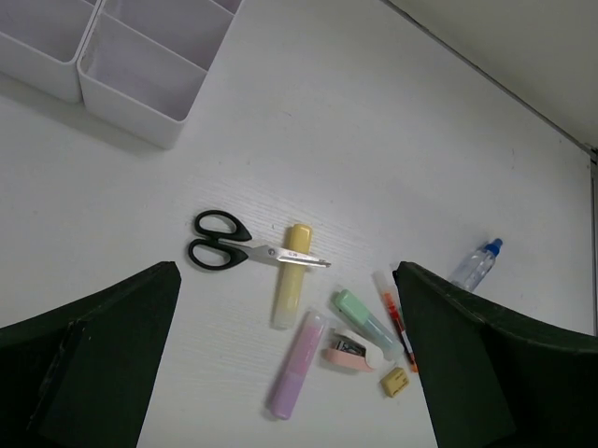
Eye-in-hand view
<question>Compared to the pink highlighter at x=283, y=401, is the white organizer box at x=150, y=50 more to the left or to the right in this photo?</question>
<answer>left</answer>
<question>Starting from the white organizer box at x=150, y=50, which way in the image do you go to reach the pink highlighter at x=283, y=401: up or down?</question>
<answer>down</answer>
